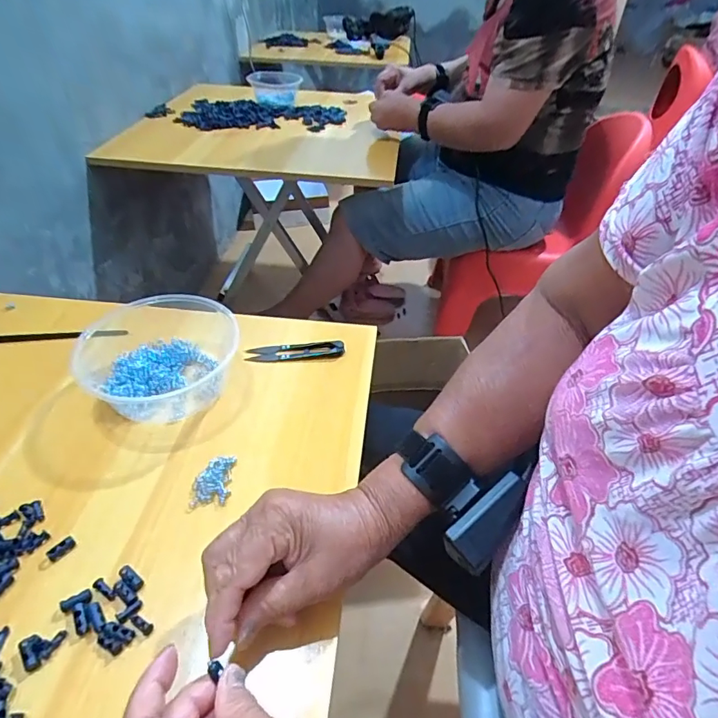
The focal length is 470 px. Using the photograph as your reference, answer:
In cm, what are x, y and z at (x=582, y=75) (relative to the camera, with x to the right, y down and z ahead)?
(40.3, -51.1, 84.7)

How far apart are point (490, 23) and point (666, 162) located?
2.876 feet

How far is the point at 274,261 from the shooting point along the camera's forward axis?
1524 millimetres

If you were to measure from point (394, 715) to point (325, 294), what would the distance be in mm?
886

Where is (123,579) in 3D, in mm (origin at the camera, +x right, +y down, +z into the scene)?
(-163, 153, 326)

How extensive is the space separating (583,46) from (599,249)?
0.740 m

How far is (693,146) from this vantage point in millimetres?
218

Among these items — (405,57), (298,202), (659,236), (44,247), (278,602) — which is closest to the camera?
(659,236)

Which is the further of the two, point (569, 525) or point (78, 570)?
point (78, 570)

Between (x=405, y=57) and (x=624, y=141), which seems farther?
(x=405, y=57)

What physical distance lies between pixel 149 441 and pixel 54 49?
0.912 metres

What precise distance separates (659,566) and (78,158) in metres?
1.027

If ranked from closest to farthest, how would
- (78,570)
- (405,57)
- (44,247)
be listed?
(78,570), (44,247), (405,57)

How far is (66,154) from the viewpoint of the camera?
0.825 m

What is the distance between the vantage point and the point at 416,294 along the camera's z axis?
1.454m

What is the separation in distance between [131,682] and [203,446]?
17.3 centimetres

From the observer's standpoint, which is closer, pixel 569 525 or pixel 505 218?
pixel 569 525

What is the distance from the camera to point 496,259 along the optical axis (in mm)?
1072

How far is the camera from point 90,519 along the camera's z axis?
361 mm

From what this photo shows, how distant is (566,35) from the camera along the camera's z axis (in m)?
0.772

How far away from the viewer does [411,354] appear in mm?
949

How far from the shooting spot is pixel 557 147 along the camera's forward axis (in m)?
0.926

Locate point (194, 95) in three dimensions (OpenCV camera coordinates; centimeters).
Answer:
(-40.6, -65.1, 116.1)
